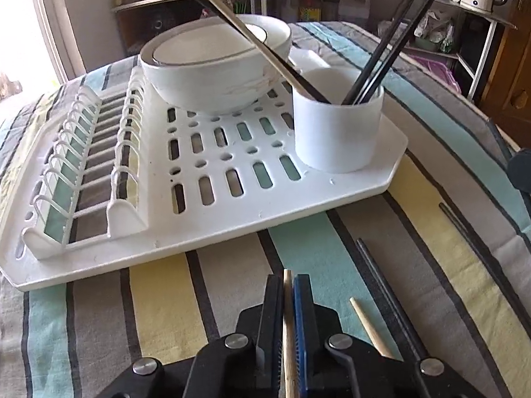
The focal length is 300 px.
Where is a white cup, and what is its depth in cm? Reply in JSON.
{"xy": [335, 138], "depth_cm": 20.1}
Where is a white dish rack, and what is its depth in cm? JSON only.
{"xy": [129, 179], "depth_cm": 22.7}
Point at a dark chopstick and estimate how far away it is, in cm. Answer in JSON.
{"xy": [366, 69], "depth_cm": 20.8}
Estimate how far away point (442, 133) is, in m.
0.287
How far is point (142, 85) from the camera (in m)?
0.317
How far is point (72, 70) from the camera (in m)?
0.973
